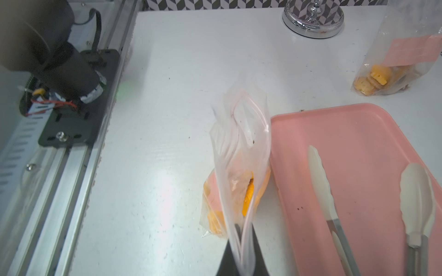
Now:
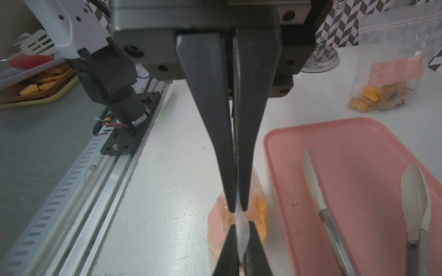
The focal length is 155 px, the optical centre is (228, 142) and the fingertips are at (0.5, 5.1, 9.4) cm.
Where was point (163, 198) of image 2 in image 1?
[144, 206]
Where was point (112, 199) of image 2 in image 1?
[71, 211]
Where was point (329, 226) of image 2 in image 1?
[340, 237]
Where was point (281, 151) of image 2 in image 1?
[284, 143]
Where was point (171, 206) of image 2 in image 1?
[156, 217]
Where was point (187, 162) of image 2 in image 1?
[170, 157]
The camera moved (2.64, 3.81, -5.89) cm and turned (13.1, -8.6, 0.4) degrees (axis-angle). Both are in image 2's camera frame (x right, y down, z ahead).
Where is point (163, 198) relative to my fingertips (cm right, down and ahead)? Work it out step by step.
In image 1: (144, 206)
Lens distortion: small
Corrected for the turn = (144, 206) rotated by (-13.1, 8.6, -0.4) degrees = (164, 247)
Disparity in y = 247 - 198 = 49 px
Pixels from centre = 247 - 142 = 105 px
Depth = (focal length * move down - pixels from centre * move ahead) / disparity = (155 * 3.81 - 105 * (-5.89)) / 49 = (590.55 - (-618.45)) / 49 = 1209 / 49 = 24.7 cm
Right of the camera ~ -10.4 cm
Down from the camera ~ 8.3 cm
From the fingertips = (right, down, depth) - fingertips = (-10.4, 8.3, 24.7) - (0.5, 5.1, 9.4) = (-10.9, 3.2, 15.3) cm
Between the fingers? no
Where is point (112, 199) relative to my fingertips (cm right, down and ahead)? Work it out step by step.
In image 1: (71, 211)
Lens distortion: small
Corrected for the turn = (71, 211) rotated by (-13.1, 8.6, -0.4) degrees = (97, 247)
Disparity in y = 247 - 199 = 48 px
Pixels from centre = 247 - 142 = 105 px
Depth = (focal length * move down - pixels from centre * move ahead) / disparity = (155 * 3.81 - 105 * (-5.89)) / 48 = (590.55 - (-618.45)) / 48 = 1209 / 48 = 25.2 cm
Right of the camera ~ -19.0 cm
Down from the camera ~ 8.6 cm
From the fingertips = (right, down, depth) - fingertips = (-19.0, 8.6, 25.2) - (0.5, 5.1, 9.4) = (-19.5, 3.5, 15.8) cm
Between the fingers? no
